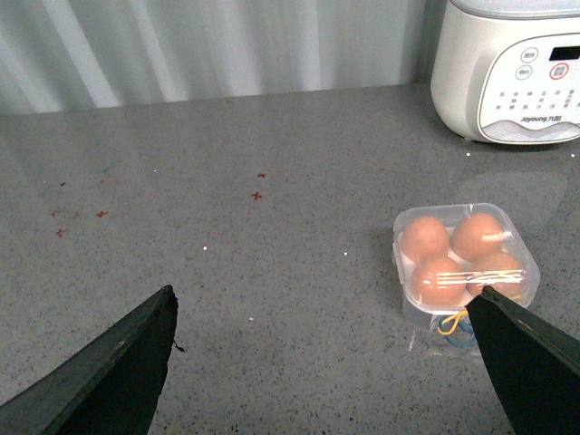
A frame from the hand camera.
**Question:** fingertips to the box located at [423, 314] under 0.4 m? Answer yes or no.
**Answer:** yes

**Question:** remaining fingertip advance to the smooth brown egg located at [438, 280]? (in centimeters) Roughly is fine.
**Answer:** Around 14 cm to go.

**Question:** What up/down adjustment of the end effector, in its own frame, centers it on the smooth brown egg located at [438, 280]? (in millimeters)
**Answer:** It's 107 mm down in the gripper's frame.

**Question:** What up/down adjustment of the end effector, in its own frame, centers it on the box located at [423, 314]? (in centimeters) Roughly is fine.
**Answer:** Shift 14 cm down.

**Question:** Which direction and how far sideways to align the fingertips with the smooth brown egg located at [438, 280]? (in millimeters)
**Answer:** Just about 105 mm to the right.

